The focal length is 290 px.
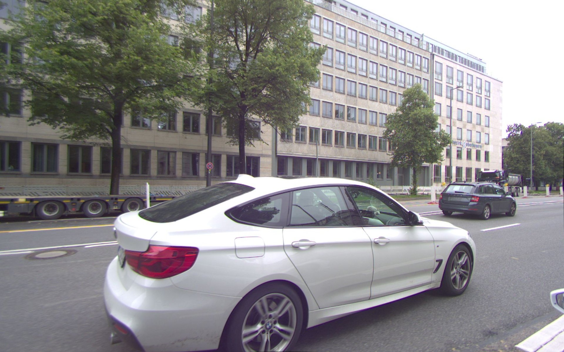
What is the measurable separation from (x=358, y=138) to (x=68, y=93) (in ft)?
96.5

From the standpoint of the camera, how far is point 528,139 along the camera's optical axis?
70374mm

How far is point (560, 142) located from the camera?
78642 mm

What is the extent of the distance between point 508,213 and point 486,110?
163 feet

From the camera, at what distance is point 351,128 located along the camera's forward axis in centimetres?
3464

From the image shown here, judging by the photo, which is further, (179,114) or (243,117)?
(179,114)

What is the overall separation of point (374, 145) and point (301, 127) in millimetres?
10985

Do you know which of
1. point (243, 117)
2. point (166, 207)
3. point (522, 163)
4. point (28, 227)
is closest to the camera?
point (166, 207)

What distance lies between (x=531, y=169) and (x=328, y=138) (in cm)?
6622

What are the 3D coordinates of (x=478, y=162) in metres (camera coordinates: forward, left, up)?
(50.63, -33.95, 2.58)

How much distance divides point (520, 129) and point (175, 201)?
90.9m

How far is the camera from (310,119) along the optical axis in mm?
31426

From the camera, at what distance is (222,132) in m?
26.3

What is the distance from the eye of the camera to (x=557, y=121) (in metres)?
79.6

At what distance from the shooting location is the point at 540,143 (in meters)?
76.4

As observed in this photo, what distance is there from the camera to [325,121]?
107 feet

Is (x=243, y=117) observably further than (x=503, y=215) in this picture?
Yes

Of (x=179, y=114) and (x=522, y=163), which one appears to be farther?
(x=522, y=163)

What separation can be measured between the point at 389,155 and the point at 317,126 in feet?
32.1

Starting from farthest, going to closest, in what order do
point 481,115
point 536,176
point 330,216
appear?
point 536,176, point 481,115, point 330,216

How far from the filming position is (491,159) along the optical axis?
53.2 meters

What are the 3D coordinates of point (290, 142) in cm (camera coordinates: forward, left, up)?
(2999, -67, 357)

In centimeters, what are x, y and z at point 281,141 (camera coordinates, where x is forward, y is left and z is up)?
(2949, 27, 363)
